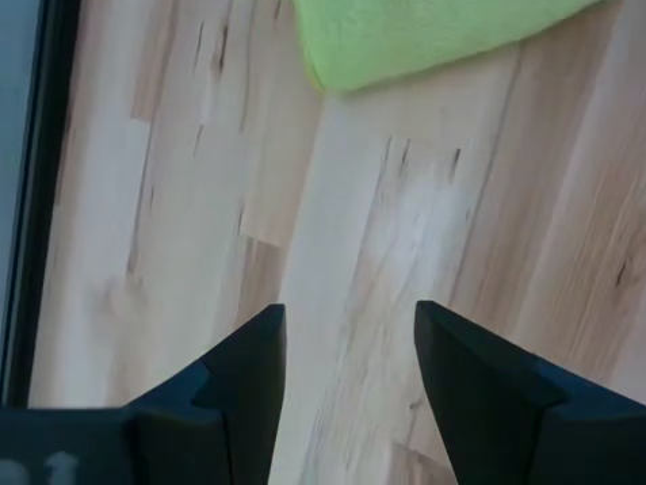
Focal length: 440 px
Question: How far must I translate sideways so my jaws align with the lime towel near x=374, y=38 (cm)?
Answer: right: 2.6 cm

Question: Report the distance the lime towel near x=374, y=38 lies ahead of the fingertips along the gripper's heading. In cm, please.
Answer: 16.6 cm

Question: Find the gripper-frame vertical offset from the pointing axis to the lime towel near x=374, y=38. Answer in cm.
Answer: up: 8.0 cm

